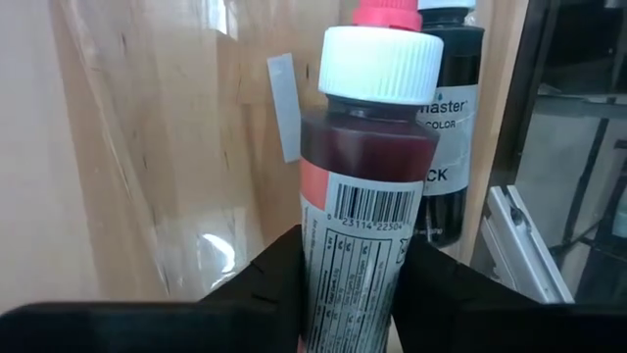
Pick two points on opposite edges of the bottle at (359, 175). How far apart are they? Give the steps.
Actual span ~ 2.8 cm
Edge pixels: (301, 172), (424, 179)
Span in the image = sqrt((424 - 301)**2 + (179 - 172)**2) = 123 px
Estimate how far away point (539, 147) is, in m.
0.176
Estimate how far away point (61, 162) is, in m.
0.097
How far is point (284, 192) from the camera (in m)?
0.128
